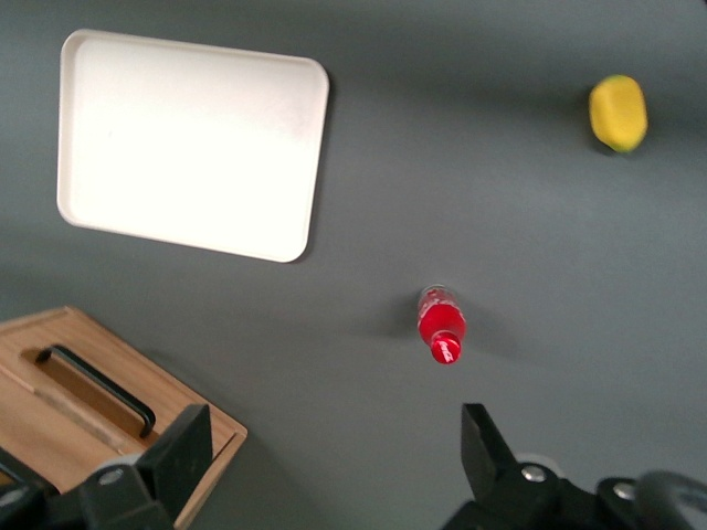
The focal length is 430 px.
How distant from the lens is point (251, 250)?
606 millimetres

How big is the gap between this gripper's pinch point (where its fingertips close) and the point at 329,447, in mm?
537

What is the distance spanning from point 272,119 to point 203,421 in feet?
1.666

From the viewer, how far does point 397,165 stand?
1.851 ft

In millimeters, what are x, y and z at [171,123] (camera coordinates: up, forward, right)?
(200, 594, -263)

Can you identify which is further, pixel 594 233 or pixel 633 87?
pixel 594 233

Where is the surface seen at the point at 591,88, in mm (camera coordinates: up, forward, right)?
(218, 520, 287)

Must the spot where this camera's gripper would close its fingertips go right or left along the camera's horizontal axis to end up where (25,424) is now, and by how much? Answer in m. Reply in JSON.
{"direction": "left", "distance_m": 0.347}

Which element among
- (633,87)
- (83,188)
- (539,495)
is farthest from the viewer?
(83,188)

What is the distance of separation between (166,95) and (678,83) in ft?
2.161

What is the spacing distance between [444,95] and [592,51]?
0.183 meters

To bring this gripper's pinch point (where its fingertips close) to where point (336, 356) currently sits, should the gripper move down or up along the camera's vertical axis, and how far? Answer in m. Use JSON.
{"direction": "down", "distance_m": 0.078}

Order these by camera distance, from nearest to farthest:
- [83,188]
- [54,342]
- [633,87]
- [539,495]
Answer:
[539,495] < [633,87] < [54,342] < [83,188]

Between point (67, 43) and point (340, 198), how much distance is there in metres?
0.442

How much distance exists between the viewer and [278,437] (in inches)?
25.62

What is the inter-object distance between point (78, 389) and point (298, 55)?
51.0cm

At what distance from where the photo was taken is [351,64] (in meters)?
0.552

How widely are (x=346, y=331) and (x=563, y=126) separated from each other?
393mm

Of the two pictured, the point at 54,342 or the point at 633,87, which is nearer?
the point at 633,87

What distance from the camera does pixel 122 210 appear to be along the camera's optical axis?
623 mm

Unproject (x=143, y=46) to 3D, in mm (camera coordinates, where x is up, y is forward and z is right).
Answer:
(303, 583, -298)

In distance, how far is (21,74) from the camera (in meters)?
0.612

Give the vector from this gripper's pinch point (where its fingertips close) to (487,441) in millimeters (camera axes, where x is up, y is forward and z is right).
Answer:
(7, -43, 44)

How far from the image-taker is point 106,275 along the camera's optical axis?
0.645 meters

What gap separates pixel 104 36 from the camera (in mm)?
587

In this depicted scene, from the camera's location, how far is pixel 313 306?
2.001 feet

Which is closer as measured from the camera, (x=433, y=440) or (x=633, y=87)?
(x=633, y=87)
